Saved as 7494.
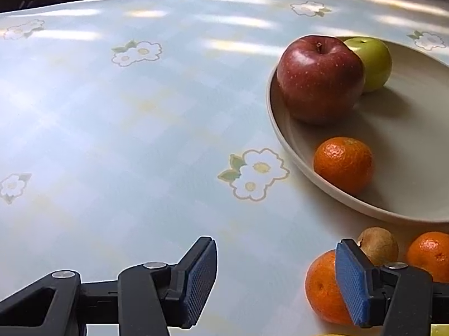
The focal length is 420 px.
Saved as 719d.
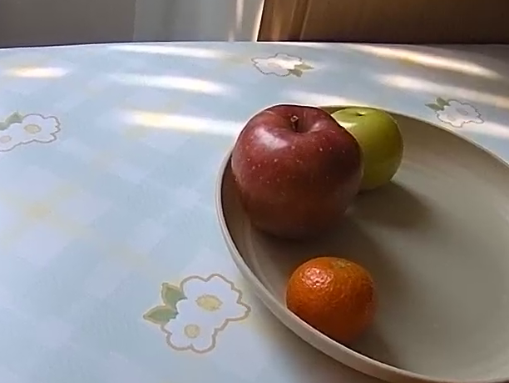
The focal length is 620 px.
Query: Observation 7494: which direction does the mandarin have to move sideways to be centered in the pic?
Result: Left.
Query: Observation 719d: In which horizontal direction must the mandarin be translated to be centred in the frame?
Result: Left.
